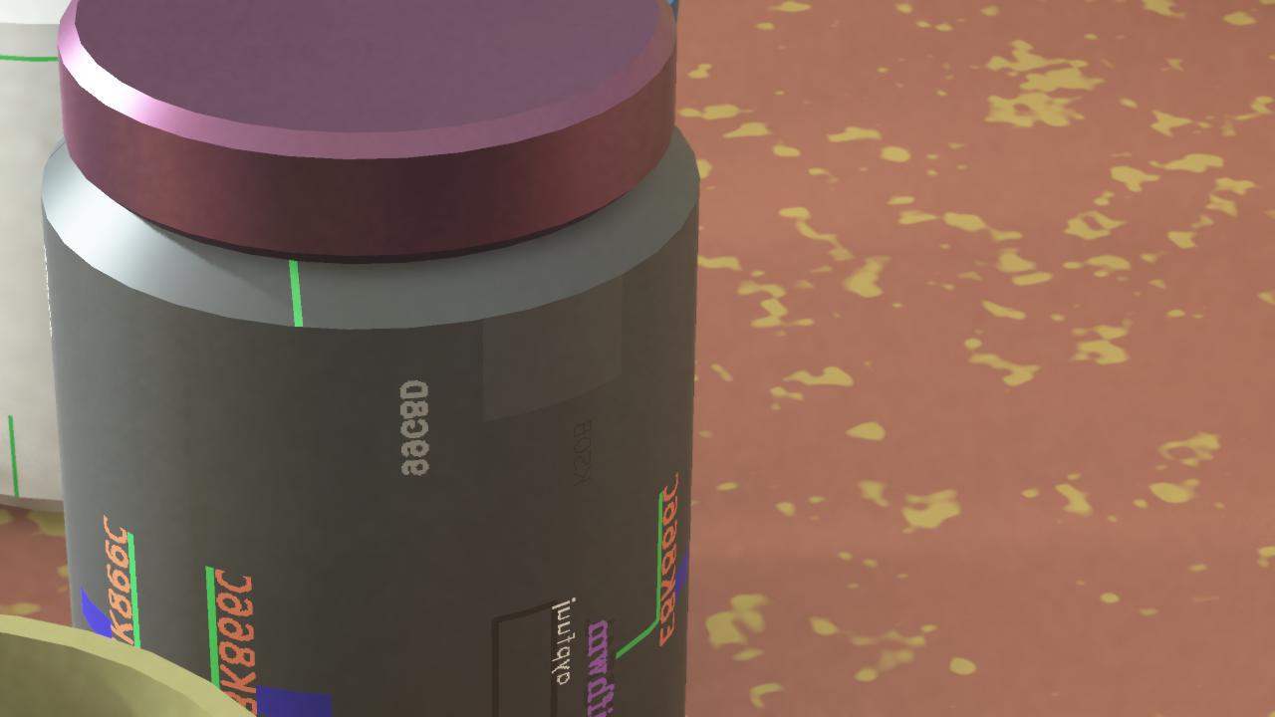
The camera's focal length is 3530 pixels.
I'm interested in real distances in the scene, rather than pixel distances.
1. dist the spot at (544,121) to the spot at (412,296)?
2.3 cm
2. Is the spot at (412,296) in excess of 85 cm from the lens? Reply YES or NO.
NO
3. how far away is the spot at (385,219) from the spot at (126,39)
3.9 cm
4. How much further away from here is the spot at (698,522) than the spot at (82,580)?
15.6 cm
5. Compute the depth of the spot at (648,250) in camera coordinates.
37.8 cm
